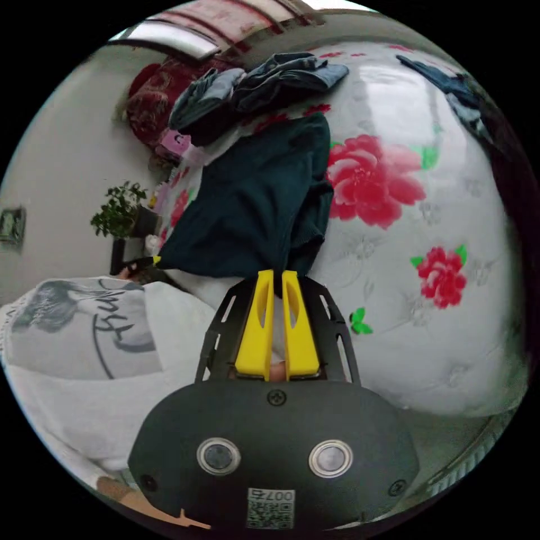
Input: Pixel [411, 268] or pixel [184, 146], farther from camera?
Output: Pixel [184, 146].
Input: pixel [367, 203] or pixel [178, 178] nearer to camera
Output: Pixel [367, 203].
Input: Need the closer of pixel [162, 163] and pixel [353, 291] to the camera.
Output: Pixel [353, 291].
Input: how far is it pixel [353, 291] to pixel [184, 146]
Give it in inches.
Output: Approx. 65.3 inches.
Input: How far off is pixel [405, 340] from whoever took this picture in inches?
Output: Approx. 7.3 inches.
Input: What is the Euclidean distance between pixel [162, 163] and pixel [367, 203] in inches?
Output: Approx. 75.6 inches.
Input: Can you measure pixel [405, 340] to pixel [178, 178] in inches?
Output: Approx. 58.8 inches.
